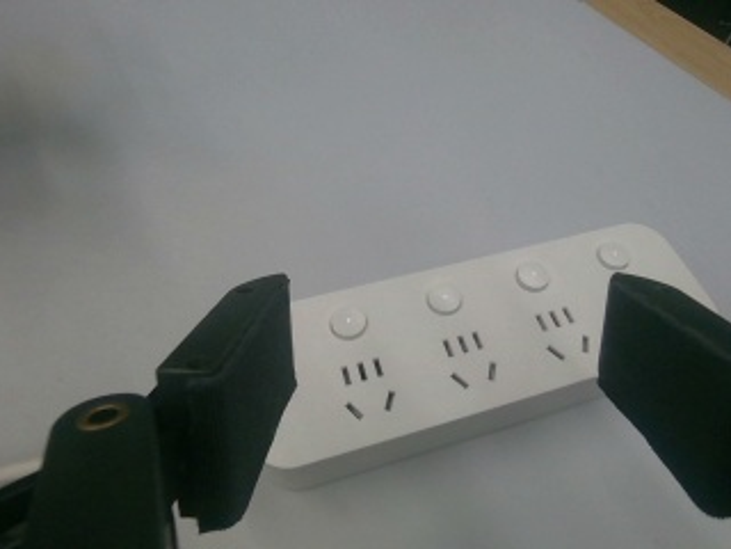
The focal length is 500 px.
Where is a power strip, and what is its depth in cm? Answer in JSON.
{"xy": [448, 351], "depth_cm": 20.0}
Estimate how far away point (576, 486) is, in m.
0.20
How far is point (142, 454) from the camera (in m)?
0.06
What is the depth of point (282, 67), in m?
0.36
